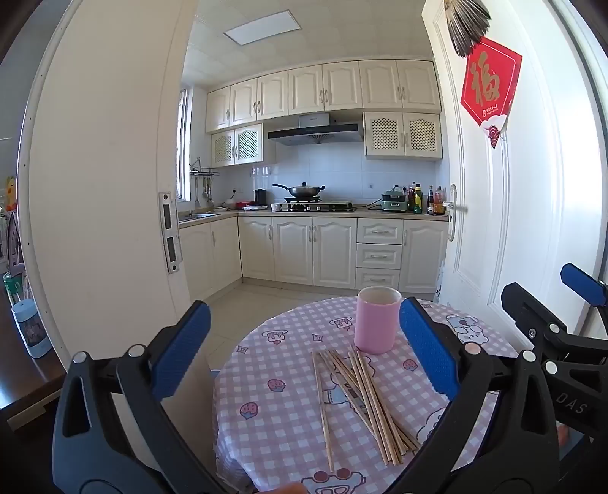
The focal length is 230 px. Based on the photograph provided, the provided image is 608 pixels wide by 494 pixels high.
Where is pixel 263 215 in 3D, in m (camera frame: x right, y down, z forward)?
(-0.405, -0.178, 2.234)

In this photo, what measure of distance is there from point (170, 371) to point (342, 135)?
7.410ft

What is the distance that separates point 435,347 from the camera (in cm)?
7.3

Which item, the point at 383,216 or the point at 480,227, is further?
the point at 383,216

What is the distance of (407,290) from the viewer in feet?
6.325

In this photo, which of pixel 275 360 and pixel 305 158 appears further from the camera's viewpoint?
pixel 305 158

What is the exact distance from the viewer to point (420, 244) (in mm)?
1816

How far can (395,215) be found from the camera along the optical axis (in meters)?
1.852

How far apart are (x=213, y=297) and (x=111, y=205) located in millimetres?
1949

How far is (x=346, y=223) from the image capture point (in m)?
1.994

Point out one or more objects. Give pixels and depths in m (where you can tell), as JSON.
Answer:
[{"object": "pink checked cloth", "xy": [281, 384], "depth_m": 0.313}, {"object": "bottle", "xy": [32, 330]}, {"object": "open white door", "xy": [505, 212], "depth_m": 0.491}, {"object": "pink cup", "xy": [376, 321], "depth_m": 0.368}]

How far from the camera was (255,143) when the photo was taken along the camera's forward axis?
7.872ft

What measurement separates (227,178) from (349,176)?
1.564m

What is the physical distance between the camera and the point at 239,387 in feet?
0.988

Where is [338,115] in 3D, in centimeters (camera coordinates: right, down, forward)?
(31.7, -117.5, 211.1)

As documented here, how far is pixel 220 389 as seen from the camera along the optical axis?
291 millimetres

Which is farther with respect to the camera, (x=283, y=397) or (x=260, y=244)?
(x=260, y=244)

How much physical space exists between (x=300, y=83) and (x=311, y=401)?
247.8 centimetres
